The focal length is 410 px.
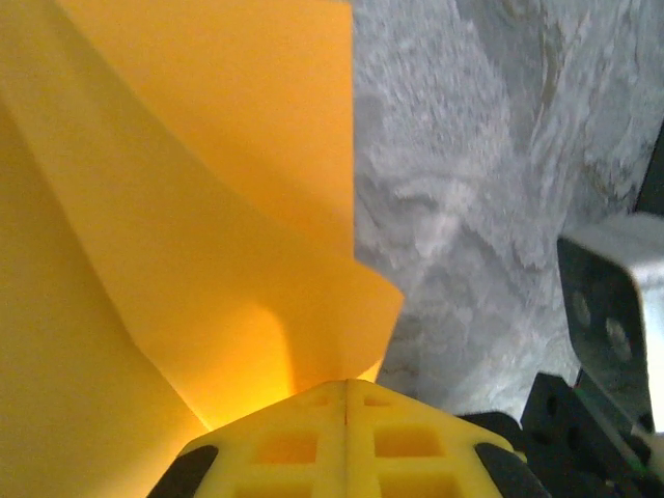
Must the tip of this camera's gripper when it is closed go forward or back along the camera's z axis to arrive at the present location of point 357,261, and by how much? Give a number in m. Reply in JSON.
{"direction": "forward", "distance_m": 0.022}

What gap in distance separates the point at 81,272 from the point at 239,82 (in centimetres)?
4.5

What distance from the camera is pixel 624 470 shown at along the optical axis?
0.351ft

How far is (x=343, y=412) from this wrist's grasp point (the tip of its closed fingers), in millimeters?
20

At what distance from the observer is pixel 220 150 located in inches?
3.11

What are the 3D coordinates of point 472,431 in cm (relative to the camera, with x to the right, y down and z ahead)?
(2.2, 3.0, 6.6)

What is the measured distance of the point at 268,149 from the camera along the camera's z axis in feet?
0.282

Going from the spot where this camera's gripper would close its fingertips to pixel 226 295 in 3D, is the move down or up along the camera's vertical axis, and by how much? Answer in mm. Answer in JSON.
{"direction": "up", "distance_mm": 25}

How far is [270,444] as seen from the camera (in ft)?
0.227

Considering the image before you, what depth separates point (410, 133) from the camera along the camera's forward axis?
117 millimetres

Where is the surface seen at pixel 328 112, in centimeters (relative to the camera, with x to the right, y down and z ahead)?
(-0.2, -3.2, 9.5)

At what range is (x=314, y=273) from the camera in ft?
0.338

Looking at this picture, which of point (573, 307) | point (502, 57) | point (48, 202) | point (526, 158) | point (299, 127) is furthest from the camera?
point (526, 158)

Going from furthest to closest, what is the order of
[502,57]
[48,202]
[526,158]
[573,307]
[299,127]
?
[526,158], [502,57], [573,307], [299,127], [48,202]

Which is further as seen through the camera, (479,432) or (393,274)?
(393,274)

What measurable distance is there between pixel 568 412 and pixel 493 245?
0.065m

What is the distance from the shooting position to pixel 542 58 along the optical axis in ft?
0.507

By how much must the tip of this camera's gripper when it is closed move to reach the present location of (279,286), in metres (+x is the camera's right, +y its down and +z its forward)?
(-0.015, -0.026, 0.003)

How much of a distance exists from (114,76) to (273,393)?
7.6cm

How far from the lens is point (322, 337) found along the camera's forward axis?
11.0cm

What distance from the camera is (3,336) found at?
0.213ft

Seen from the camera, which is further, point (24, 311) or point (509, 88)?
point (509, 88)

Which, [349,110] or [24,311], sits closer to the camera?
[24,311]

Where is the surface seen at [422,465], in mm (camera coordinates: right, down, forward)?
(12, 31, 58)

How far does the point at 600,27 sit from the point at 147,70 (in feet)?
0.655

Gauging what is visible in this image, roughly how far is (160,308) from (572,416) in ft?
0.406

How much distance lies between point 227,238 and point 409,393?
9.7 centimetres
